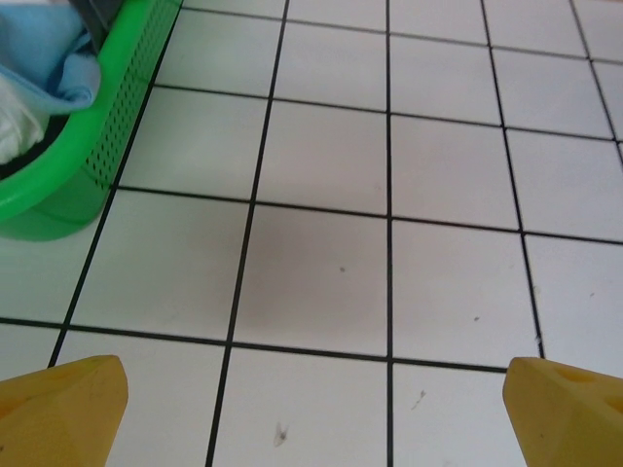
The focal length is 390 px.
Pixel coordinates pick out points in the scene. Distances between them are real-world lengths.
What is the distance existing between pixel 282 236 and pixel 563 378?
0.204 meters

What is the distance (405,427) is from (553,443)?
0.159 metres

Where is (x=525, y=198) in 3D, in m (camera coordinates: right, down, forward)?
(0.166, -0.029, 0.295)

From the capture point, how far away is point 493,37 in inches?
14.71

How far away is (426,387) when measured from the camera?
9.08 inches

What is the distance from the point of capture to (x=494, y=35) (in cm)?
37.5

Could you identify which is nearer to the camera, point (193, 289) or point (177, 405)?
point (177, 405)

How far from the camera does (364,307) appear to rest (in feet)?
0.819

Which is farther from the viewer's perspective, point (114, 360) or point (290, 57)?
point (290, 57)

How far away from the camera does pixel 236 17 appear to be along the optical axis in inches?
14.12

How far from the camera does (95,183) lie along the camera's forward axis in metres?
0.243

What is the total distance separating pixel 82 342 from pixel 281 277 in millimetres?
126

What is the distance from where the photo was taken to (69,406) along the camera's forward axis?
7.4 centimetres

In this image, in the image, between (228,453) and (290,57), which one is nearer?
(228,453)

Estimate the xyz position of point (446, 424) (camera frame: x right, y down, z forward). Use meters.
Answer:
(0.080, 0.110, 0.223)

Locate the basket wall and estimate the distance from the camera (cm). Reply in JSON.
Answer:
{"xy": [107, 146], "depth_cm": 24.5}

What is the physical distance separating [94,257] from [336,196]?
0.169 m

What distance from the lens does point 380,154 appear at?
0.996 feet
